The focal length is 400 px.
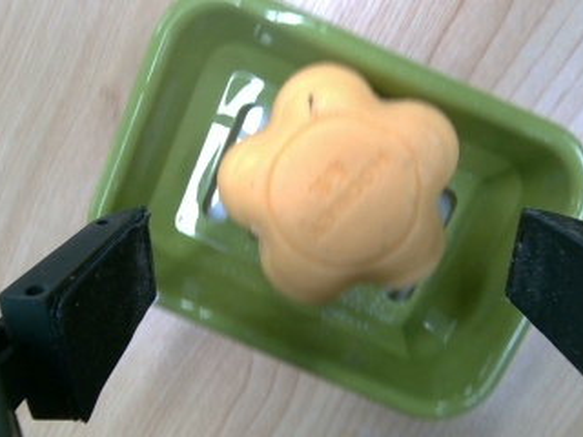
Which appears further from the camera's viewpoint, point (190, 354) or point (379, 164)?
point (190, 354)

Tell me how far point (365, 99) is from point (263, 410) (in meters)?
0.12

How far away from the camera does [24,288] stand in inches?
2.37

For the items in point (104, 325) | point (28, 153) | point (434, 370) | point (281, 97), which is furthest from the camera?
point (28, 153)

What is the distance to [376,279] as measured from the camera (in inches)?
3.86

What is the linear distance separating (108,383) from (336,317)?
9.8 cm

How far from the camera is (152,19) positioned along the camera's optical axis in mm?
138

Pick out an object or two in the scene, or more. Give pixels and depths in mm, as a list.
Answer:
- orange flower-shaped soap (341, 177): 89 mm
- green soap dish (177, 119): 118 mm

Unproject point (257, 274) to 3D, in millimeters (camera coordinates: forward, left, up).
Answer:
(134, 11, -19)

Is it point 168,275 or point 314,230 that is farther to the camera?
point 168,275

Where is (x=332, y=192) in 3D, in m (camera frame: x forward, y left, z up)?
(0.090, -0.009, 0.006)

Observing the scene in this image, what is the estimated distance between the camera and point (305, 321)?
12.8 cm

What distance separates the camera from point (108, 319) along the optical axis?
0.07m

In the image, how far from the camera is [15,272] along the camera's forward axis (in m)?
0.15

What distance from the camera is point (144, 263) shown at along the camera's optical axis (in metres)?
0.09

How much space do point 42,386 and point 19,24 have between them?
0.14m

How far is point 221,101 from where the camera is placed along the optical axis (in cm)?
12.8
